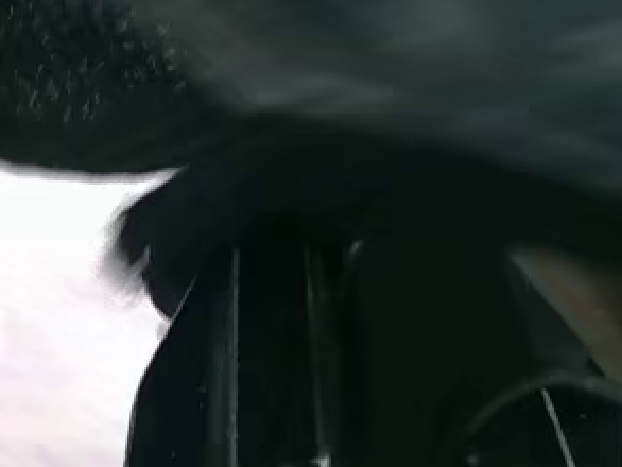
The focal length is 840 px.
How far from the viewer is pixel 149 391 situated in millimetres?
63

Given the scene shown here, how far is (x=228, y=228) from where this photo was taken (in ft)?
0.259

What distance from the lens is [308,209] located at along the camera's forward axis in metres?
0.077

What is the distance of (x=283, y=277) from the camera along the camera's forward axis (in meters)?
0.069

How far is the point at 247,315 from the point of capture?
68 mm

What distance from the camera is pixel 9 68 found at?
0.090 meters
